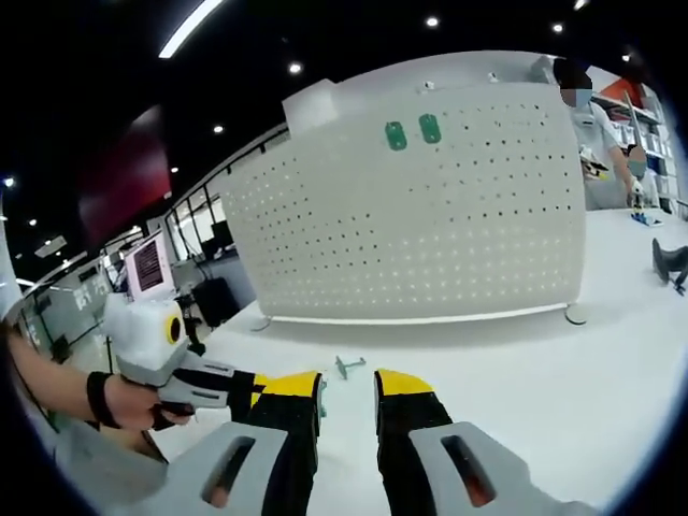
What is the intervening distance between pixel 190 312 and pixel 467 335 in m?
4.159

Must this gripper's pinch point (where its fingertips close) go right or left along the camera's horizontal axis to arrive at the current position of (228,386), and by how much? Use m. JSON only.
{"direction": "left", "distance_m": 0.127}

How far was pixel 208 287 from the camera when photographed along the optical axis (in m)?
2.289

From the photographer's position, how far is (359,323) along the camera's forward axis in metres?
0.445

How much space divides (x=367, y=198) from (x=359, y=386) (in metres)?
0.281

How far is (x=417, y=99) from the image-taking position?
0.820ft

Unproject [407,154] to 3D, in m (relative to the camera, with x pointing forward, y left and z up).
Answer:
(0.292, -0.087, 0.161)

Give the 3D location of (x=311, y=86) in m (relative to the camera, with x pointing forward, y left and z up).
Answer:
(2.202, 0.464, 2.282)

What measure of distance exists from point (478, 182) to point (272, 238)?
1.287ft

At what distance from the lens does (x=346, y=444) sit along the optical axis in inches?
7.86

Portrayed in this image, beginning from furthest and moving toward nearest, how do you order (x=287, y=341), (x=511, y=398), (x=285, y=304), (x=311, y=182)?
1. (x=285, y=304)
2. (x=287, y=341)
3. (x=311, y=182)
4. (x=511, y=398)

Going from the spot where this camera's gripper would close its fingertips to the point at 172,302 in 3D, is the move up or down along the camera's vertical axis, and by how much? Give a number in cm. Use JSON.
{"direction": "up", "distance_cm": 2.1}

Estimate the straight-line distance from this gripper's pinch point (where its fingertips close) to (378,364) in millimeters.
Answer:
219

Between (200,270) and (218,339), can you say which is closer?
(218,339)

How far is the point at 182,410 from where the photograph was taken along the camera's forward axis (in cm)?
12.7

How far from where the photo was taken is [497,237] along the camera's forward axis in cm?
28.4

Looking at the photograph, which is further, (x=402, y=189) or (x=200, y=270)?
(x=200, y=270)

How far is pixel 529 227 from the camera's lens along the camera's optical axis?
0.256 metres

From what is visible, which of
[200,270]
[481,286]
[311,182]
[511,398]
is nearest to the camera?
[511,398]

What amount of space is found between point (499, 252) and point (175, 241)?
6.906m

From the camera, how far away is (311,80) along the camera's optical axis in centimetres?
232.0

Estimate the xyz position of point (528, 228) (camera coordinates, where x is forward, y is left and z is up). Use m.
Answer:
(0.257, -0.270, 0.056)

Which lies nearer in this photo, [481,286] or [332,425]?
[332,425]

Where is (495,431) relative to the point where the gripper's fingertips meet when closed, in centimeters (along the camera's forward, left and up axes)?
(2.5, -14.4, -12.0)

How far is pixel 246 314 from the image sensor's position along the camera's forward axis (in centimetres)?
62.7

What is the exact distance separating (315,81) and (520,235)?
3.330 metres

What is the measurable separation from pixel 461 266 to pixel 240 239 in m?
0.469
